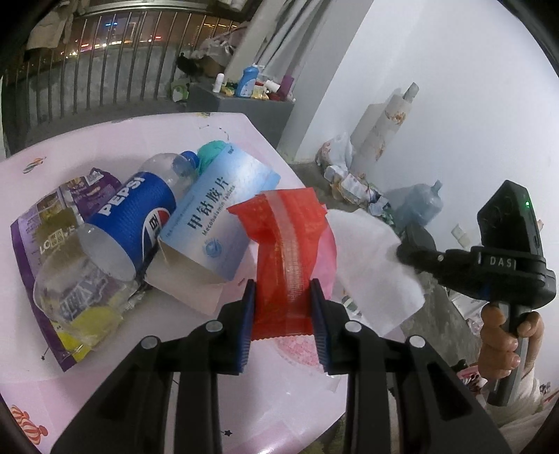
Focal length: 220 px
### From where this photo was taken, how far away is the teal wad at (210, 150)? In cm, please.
about 25.0 cm

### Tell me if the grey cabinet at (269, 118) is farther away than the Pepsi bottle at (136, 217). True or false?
true

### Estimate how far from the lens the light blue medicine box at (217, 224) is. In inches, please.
about 6.9 in

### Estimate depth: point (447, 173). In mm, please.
about 1127 mm

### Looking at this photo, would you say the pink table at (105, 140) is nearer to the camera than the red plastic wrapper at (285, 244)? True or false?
false

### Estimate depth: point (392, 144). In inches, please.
about 52.8 in

